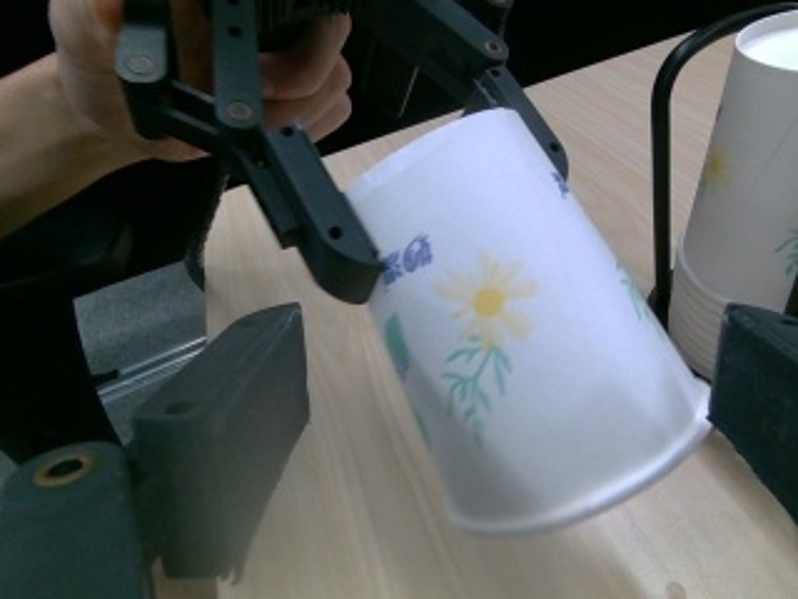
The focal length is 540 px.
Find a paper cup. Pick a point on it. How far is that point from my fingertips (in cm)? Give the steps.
Where the fingertips would meet: at (503, 330), depth: about 11.2 cm
Paper cup: at (559, 395), depth: about 10.8 cm
Ahead = object depth - fingertip depth = 10.8 - 11.2 = -0.4 cm
Right of the fingertips: about 1.1 cm
Down from the fingertips: about 1.3 cm
Distance = sqrt(ahead^2 + right^2 + down^2) = sqrt((-0.4)^2 + 1.1^2 + 1.3^2) = 1.7 cm
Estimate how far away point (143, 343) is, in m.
1.390
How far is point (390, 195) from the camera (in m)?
0.115
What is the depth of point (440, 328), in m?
0.113
